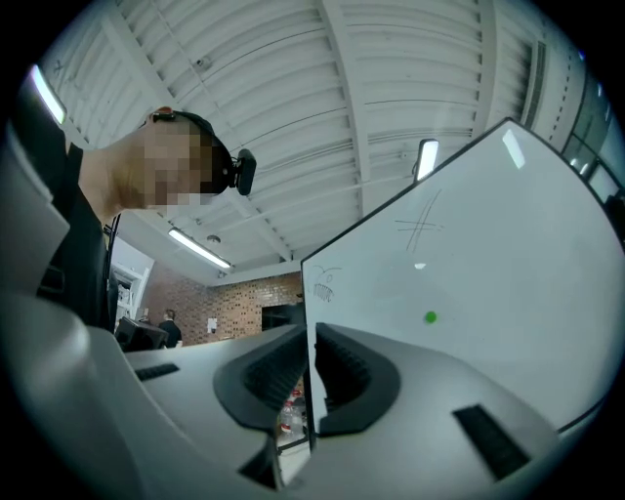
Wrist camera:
Prompt: hey which is further back, the spot at (195, 342) or the spot at (207, 218)
Response: The spot at (195, 342).

Prompt: hey which is further back, the spot at (387, 186) or the spot at (287, 239)
Response: The spot at (287, 239).

Prompt: hey which is further back, the spot at (275, 175) or the spot at (269, 239)
Response: The spot at (269, 239).

Prompt: what depth is the spot at (268, 123) at
Response: 3.5ft.

Prompt: How far off is the spot at (287, 239) from the spot at (269, 239)?
Response: 1.3ft.

